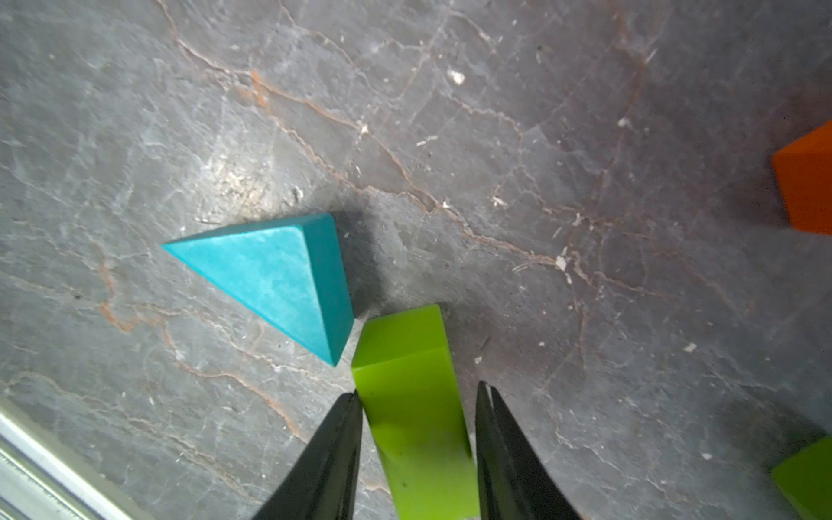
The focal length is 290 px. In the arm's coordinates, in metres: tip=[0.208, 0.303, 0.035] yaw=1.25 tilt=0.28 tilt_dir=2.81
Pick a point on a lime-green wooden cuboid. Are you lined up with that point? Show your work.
Lime-green wooden cuboid: at (405, 351)
Spot straight below the gripper: (425, 421)
Offset right in the picture ≈ -0.006 m
Offset up in the picture ≈ 0.024 m
Picture right, in the arm's axes = (cos(yaw), sin(yaw)) = (cos(1.25), sin(1.25)) = (0.315, 0.949)
Picture up, in the arm's axes = (-sin(yaw), cos(yaw)) = (-0.949, 0.315)
Move = offset right × picture right + offset up × picture up = -0.006 × (0.315, 0.949) + 0.024 × (-0.949, 0.315) = (-0.025, 0.002) m
Target = tip + move = (0.208, 0.303) + (-0.025, 0.002) = (0.183, 0.305) m
Length of the move = √((-0.025)² + 0.002²) = 0.025 m
Lined up (within 0.02 m)? 0.025 ≥ 0.02, so no
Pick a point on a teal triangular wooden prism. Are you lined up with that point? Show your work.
Teal triangular wooden prism: at (278, 278)
Spot straight below the gripper: (425, 421)
Offset right in the picture ≈ -0.042 m
Offset up in the picture ≈ 0.046 m
Picture right, in the arm's axes = (cos(yaw), sin(yaw)) = (cos(1.25), sin(1.25)) = (0.315, 0.949)
Picture up, in the arm's axes = (-sin(yaw), cos(yaw)) = (-0.949, 0.315)
Move = offset right × picture right + offset up × picture up = -0.042 × (0.315, 0.949) + 0.046 × (-0.949, 0.315) = (-0.057, -0.025) m
Target = tip + move = (0.208, 0.303) + (-0.057, -0.025) = (0.151, 0.278) m
Length of the move = √((-0.057)² + (-0.025)²) = 0.062 m
Lined up (within 0.02 m)? 0.062 ≥ 0.02, so no
